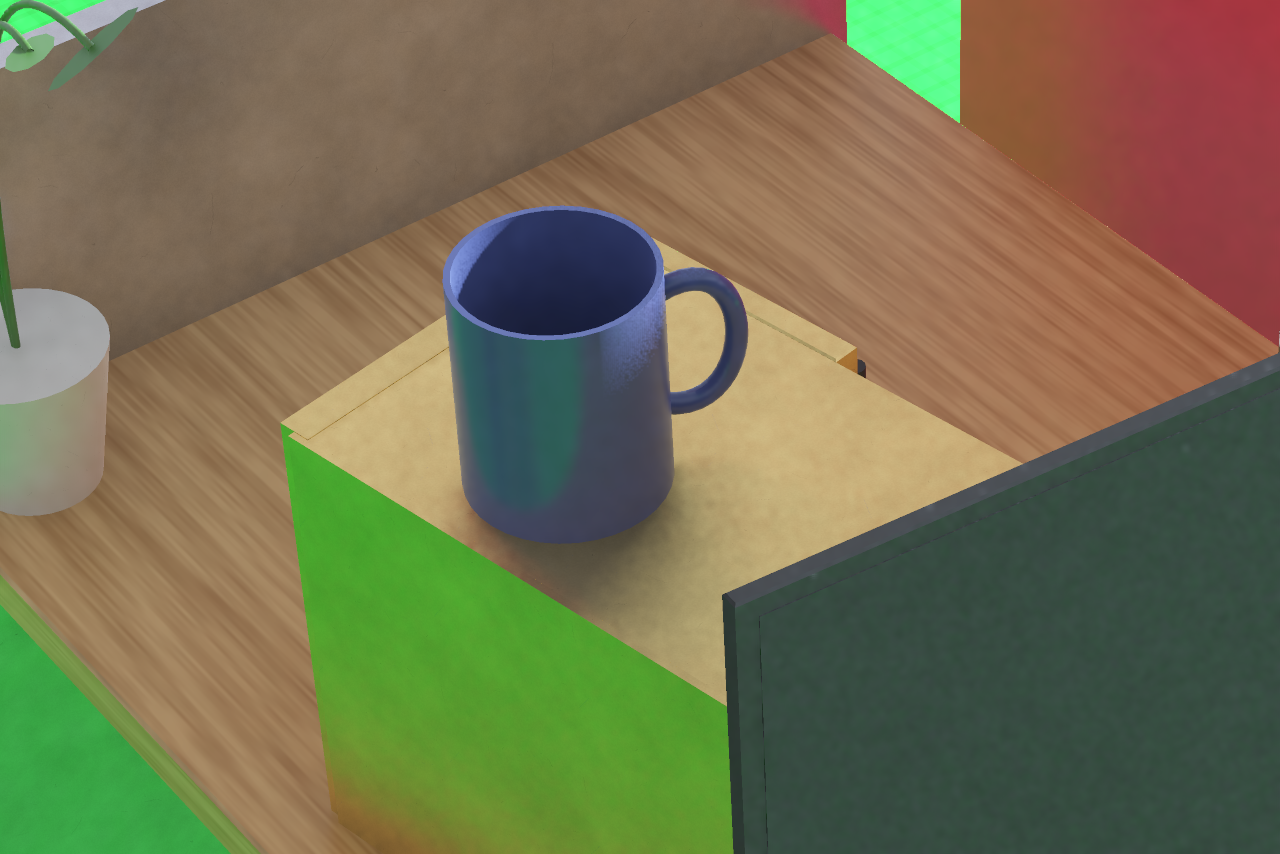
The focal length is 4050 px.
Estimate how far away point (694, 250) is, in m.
2.253
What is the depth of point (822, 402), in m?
1.768
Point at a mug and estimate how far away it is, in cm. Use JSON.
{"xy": [572, 396], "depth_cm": 165.4}
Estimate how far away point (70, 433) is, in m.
2.068
